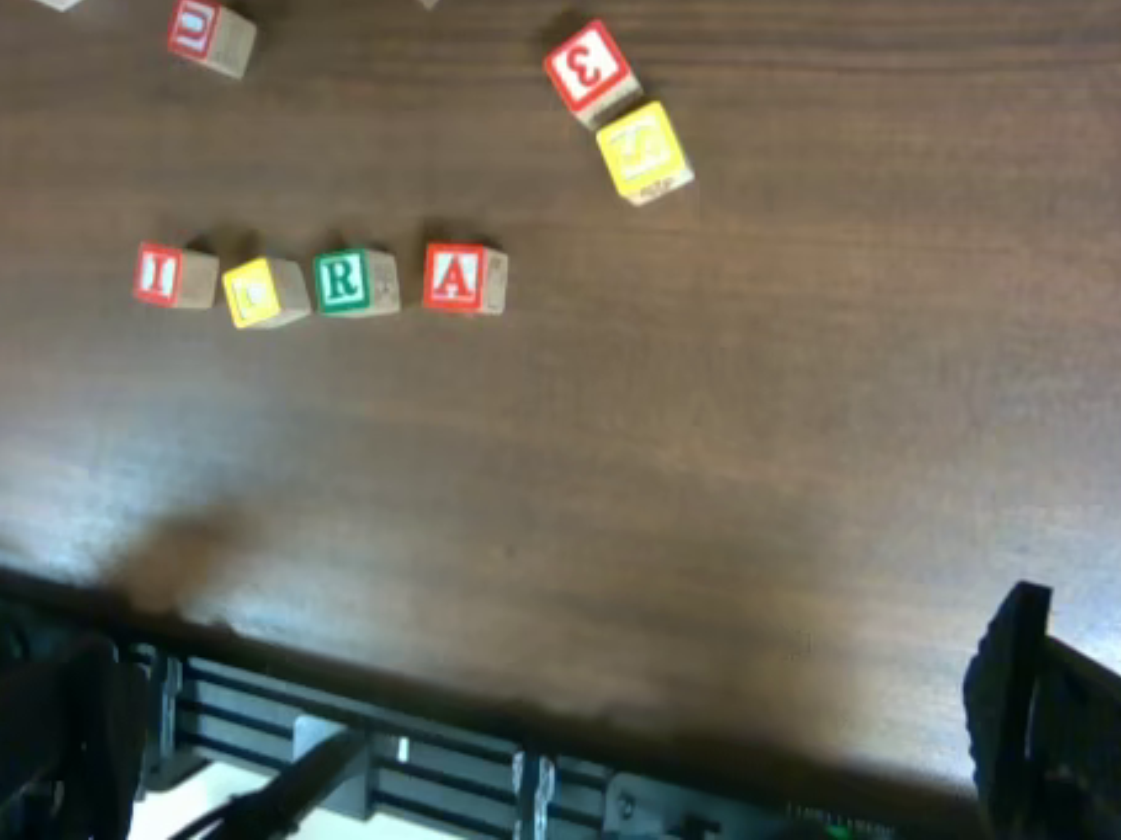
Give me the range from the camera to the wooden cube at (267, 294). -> approx. 16.3 in
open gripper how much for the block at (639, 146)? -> approx. 1.2 in
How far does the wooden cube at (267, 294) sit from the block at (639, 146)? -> approx. 8.0 in
